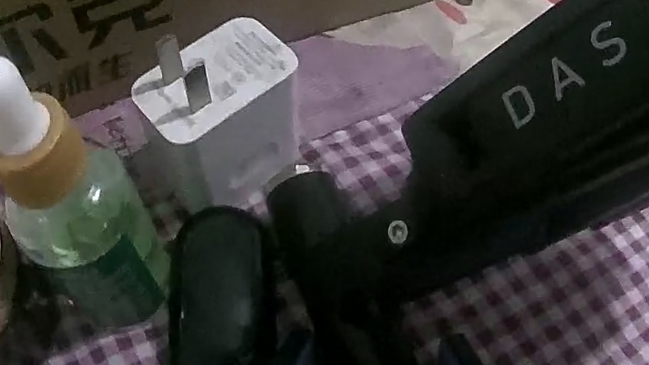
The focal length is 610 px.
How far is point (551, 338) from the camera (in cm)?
17.2
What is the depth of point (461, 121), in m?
0.098
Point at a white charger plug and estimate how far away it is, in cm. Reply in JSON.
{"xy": [218, 104], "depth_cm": 14.9}
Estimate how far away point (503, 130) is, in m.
0.092
